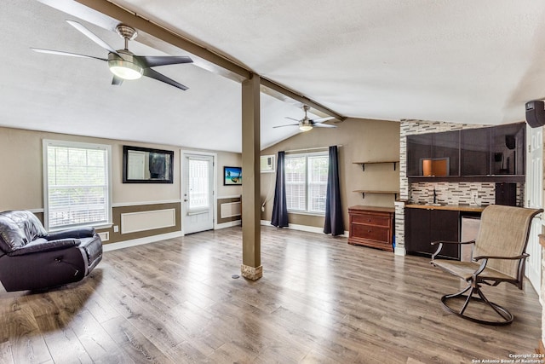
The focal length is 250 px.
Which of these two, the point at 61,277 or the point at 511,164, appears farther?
the point at 511,164

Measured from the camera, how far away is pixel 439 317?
239 centimetres

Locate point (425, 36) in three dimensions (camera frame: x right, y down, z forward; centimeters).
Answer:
(101, -97, 163)

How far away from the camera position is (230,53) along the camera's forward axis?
2.58 meters

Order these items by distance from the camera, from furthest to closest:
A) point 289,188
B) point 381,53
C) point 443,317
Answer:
point 289,188
point 443,317
point 381,53

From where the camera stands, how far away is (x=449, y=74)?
7.04 feet

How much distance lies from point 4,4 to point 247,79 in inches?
83.8

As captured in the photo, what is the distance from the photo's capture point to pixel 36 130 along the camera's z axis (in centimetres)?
403

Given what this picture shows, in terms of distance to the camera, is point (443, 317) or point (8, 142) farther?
point (8, 142)

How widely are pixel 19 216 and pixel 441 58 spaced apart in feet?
16.8

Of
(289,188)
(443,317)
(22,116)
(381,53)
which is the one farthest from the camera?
(289,188)

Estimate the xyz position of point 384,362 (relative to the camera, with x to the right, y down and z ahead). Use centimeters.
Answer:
(83, 133, 182)

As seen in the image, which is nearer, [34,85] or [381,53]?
[381,53]

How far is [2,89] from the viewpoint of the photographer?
2.91 metres

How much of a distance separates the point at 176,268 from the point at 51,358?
1.91 meters

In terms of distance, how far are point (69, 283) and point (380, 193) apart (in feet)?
18.1

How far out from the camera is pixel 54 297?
286 centimetres

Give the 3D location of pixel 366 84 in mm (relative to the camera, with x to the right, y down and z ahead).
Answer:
(1088, -1123, 2844)

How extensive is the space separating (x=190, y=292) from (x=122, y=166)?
3303mm

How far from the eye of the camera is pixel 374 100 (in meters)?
3.48

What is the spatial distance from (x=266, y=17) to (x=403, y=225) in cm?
412

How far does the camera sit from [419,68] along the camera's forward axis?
7.02 feet

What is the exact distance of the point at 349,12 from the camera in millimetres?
1538
